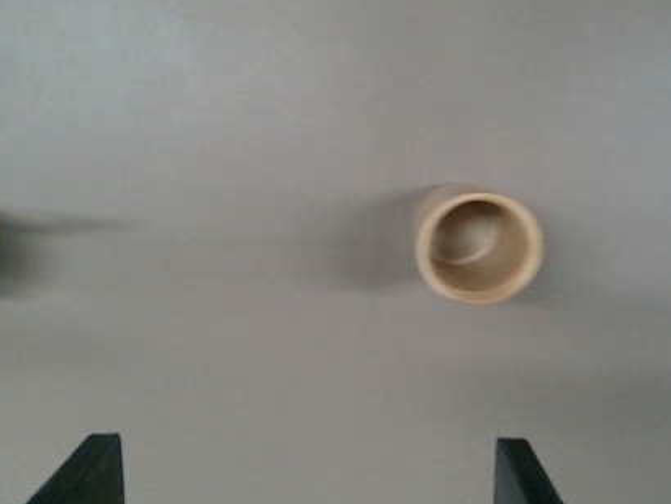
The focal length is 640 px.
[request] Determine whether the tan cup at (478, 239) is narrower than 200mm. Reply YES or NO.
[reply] YES.
